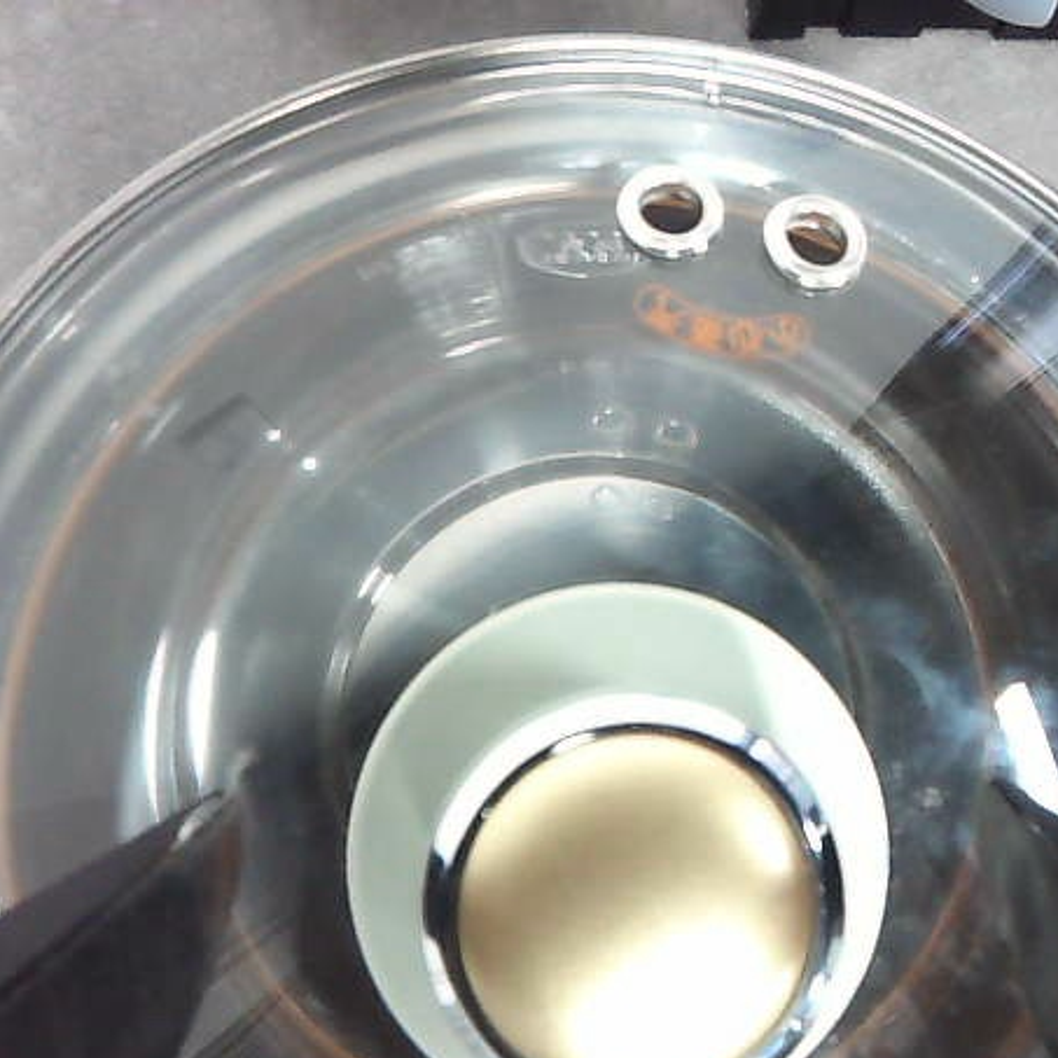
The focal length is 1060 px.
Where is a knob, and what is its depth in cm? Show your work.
Location: (634, 914)
Edges: (467, 988), (805, 842)
Size in the image = sqrt((805 - 467)^2 + (988 - 842)^2) = 368 px
Actual size: about 3.9 cm
Depth = focal length * actual size / size in the image = 1060 * 3.9 / 368 = 11.2 cm
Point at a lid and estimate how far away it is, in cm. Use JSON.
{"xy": [550, 468], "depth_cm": 26.7}
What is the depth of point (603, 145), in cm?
17.0
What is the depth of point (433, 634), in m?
0.267
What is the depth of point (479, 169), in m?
0.172
